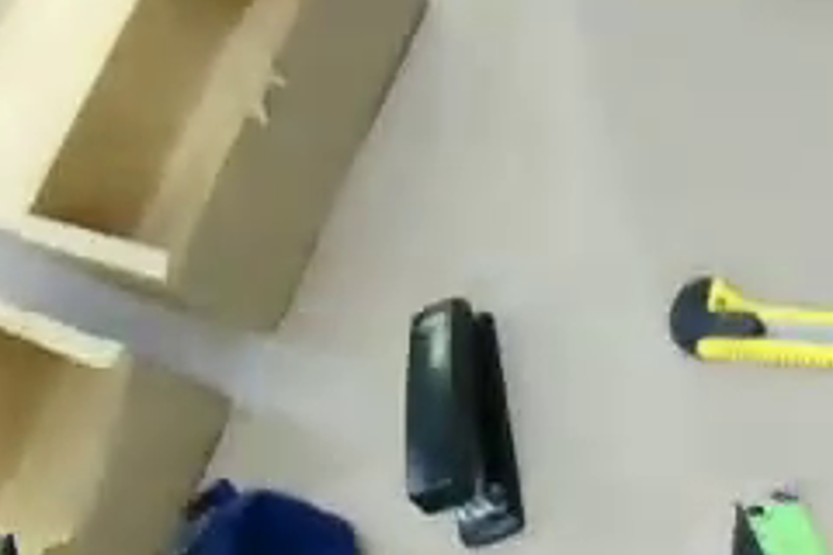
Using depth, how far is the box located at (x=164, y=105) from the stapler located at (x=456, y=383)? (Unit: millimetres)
About 386 millimetres.
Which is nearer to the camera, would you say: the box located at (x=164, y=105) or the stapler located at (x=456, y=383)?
That's the stapler.
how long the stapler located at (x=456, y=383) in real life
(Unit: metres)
Probably 0.117 metres.
